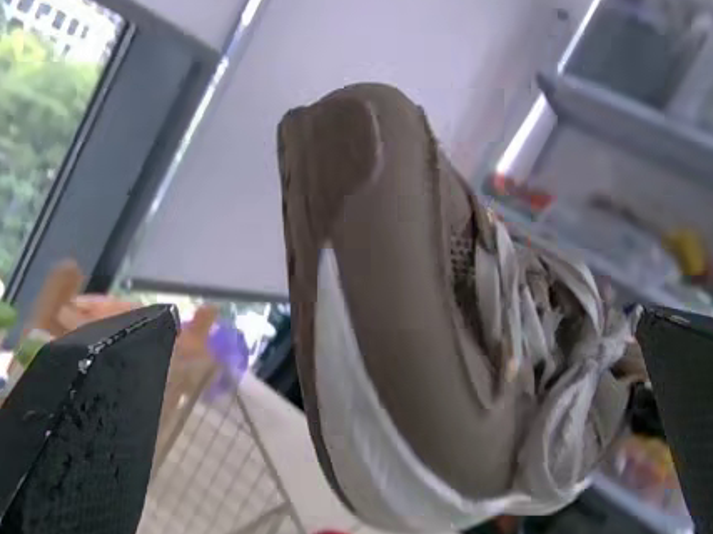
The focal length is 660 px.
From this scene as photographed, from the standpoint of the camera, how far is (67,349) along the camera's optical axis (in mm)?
75

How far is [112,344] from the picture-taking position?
77 mm

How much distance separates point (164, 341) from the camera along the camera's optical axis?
99 millimetres

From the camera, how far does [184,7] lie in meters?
1.06

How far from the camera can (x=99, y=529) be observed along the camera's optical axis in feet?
0.24

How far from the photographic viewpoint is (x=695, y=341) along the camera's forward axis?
85mm

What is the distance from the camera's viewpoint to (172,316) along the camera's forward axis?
0.10 metres

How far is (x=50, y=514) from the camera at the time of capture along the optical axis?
0.06 m

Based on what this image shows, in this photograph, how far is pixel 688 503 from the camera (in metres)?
0.09

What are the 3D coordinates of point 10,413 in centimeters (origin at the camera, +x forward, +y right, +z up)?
(6.5, -3.5, -1.5)
